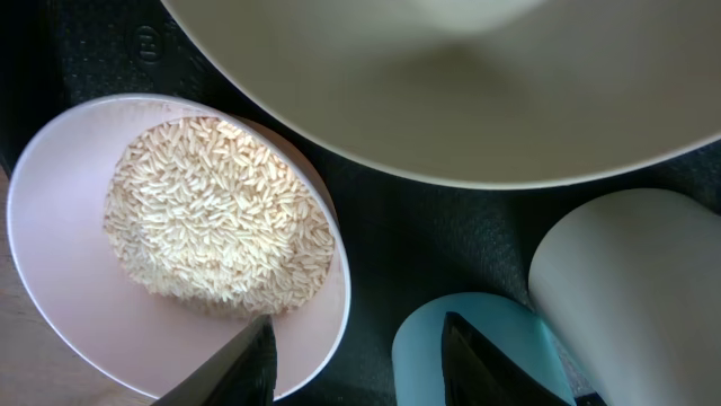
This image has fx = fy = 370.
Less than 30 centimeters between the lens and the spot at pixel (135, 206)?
Yes

